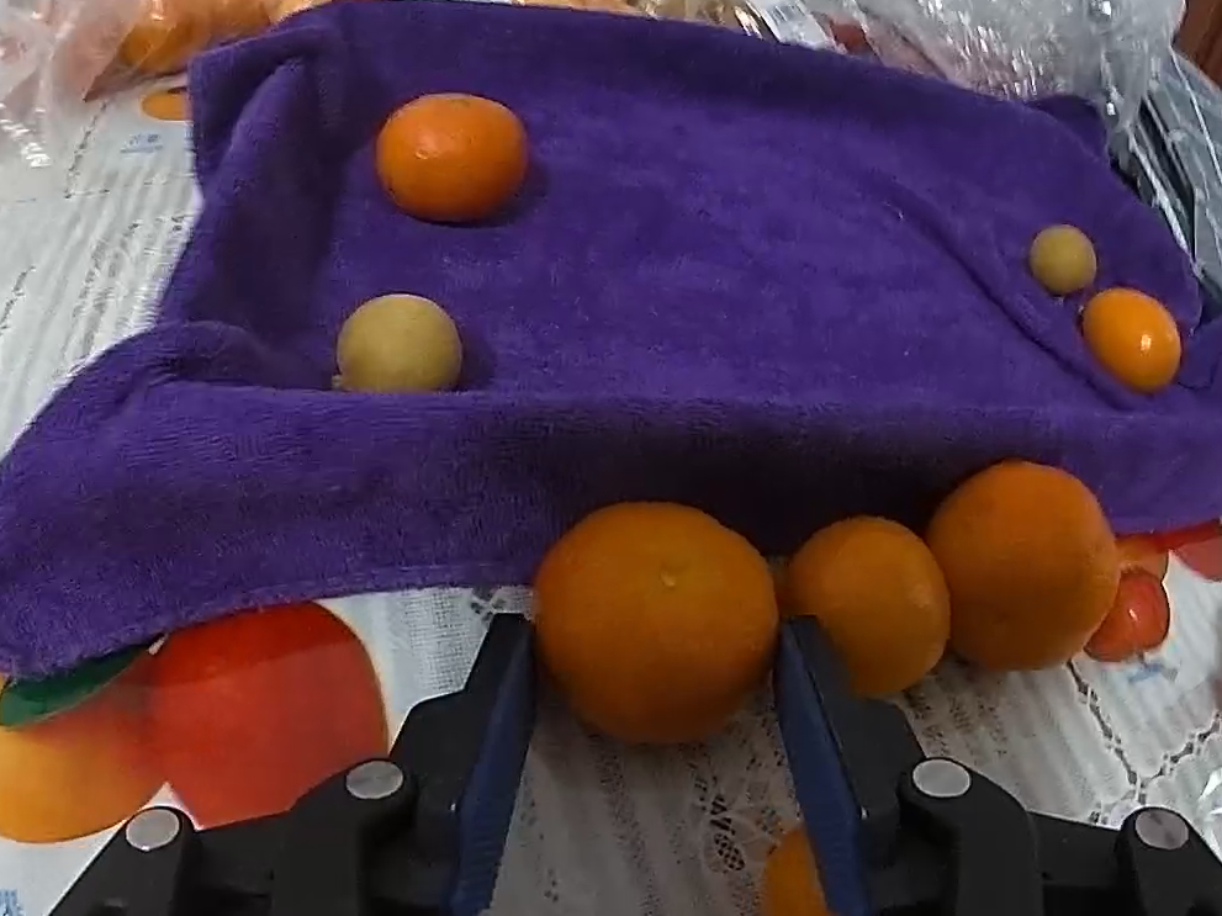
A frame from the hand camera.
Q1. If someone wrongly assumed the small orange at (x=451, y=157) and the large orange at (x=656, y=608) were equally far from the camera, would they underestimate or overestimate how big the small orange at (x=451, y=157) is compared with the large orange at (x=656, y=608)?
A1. Underestimate.

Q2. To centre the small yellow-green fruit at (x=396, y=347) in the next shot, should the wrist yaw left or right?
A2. Left.

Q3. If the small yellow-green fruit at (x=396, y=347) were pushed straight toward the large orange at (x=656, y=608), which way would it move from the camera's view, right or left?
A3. Right.

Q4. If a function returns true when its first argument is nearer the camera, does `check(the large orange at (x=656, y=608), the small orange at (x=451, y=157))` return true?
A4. Yes.

